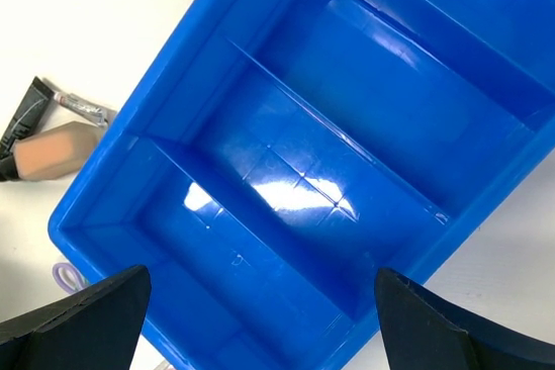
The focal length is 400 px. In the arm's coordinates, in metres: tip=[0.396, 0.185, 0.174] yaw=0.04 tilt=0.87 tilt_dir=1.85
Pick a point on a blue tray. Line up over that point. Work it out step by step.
Blue tray: at (317, 135)
Going straight down, the gripper lands at: (324, 244)
Error right in the picture ≈ -0.005 m
Error up in the picture ≈ 0.079 m
Picture right, in the arm's axes = (cos(yaw), sin(yaw)) = (cos(0.04), sin(0.04)) = (0.999, 0.040)
Picture up, in the arm's axes = (-sin(yaw), cos(yaw)) = (-0.040, 0.999)
Move = error right × picture right + error up × picture up = -0.005 × (0.999, 0.040) + 0.079 × (-0.040, 0.999) = (-0.008, 0.079) m
Target = tip + move = (0.396, 0.185) + (-0.008, 0.079) = (0.388, 0.264) m
Length of the move = √((-0.008)² + 0.079²) = 0.079 m
Already lined up (within 0.02 m)? 0.079 ≥ 0.02, so no
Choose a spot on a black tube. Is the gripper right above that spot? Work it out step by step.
Black tube: at (31, 108)
Going straight down, the gripper lands at: (324, 244)
Error right in the picture ≈ -0.254 m
Error up in the picture ≈ 0.112 m
Picture right, in the arm's axes = (cos(yaw), sin(yaw)) = (cos(0.04), sin(0.04)) = (0.999, 0.040)
Picture up, in the arm's axes = (-sin(yaw), cos(yaw)) = (-0.040, 0.999)
Move = error right × picture right + error up × picture up = -0.254 × (0.999, 0.040) + 0.112 × (-0.040, 0.999) = (-0.258, 0.102) m
Target = tip + move = (0.396, 0.185) + (-0.258, 0.102) = (0.138, 0.287) m
Length of the move = √((-0.258)² + 0.102²) = 0.277 m
Lined up (within 0.02 m)? 0.277 ≥ 0.02, so no
